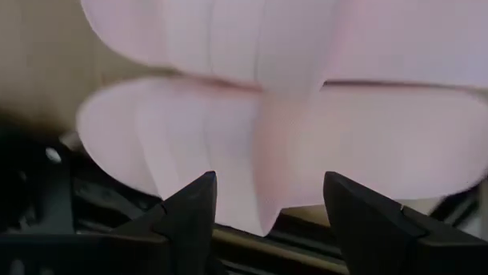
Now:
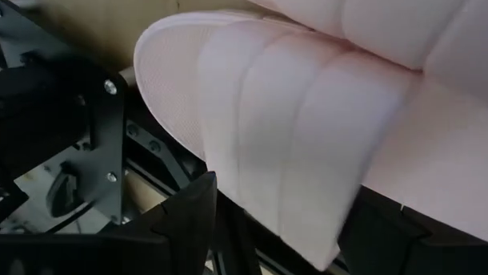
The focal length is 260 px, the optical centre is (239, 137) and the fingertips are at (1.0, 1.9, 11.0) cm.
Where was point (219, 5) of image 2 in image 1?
[133, 72]
